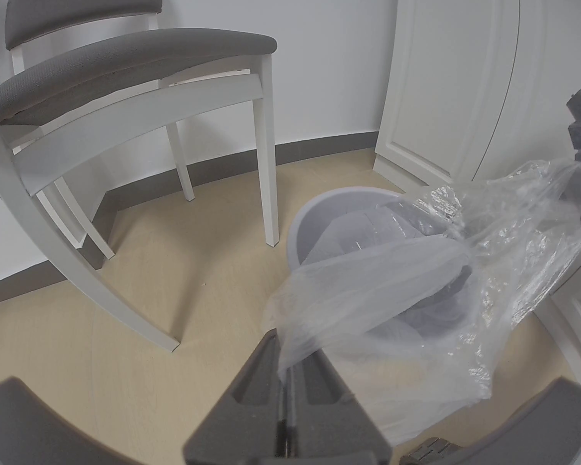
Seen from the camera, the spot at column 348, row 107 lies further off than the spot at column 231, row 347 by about 459 mm.
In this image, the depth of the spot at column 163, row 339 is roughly 283 mm.
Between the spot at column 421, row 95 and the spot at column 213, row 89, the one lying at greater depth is the spot at column 421, row 95.
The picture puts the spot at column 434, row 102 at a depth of 451 mm.
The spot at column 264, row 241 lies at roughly 524 mm from the camera.
